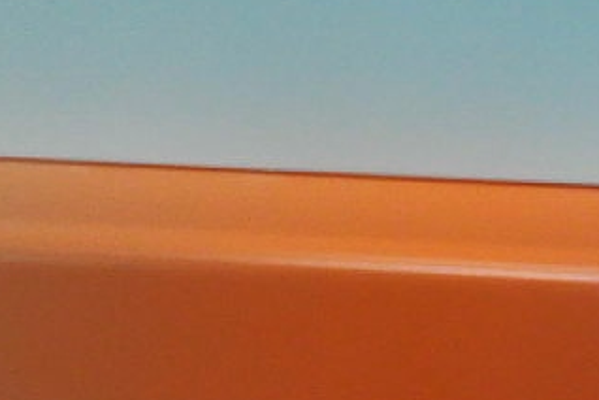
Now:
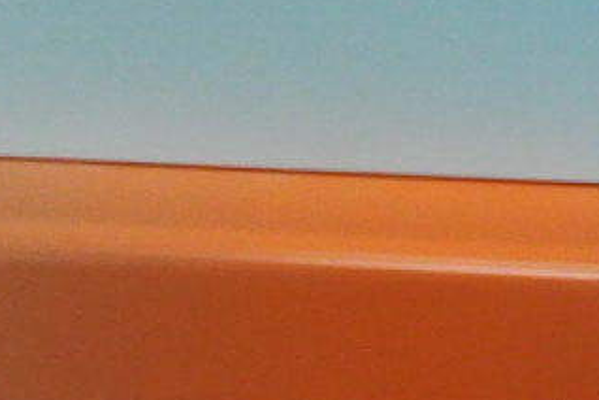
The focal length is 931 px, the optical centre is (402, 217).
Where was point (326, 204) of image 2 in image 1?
[309, 204]
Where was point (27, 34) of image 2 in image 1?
[7, 32]
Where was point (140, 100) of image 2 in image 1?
[122, 99]
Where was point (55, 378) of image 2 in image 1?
[33, 379]
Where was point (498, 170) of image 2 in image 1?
[483, 170]
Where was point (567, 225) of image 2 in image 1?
[552, 226]
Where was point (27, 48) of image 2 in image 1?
[8, 46]
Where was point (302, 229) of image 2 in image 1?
[284, 229]
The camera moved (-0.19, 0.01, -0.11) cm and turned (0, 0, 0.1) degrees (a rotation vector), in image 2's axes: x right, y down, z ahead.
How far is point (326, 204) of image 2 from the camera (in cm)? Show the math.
Match in image 1: (309, 204)
Lens distortion: small
With the camera's turn undone = (309, 204) rotated by (0, 0, -0.1) degrees = (309, 204)
Parallax in x = 309 - 326 = -17 px
Pixels from centre = 309 - 402 = -93 px
Depth = (focal length * move right - pixels from centre * move ahead) / parallax = (931 * (-0.19) - (-93) * (-0.11)) / (-17) = (-176.89 - 10.23) / (-17) = -187.12 / (-17) = 11.0 cm
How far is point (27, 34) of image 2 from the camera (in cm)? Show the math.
Match in image 1: (7, 32)
Lens distortion: small
With the camera's turn undone = (7, 32) rotated by (0, 0, -0.1) degrees = (7, 33)
Parallax in x = 7 - 27 = -20 px
Pixels from centre = 7 - 402 = -395 px
Depth = (focal length * move right - pixels from centre * move ahead) / parallax = (931 * (-0.19) - (-395) * (-0.11)) / (-20) = (-176.89 - 43.45) / (-20) = -220.34 / (-20) = 11.0 cm
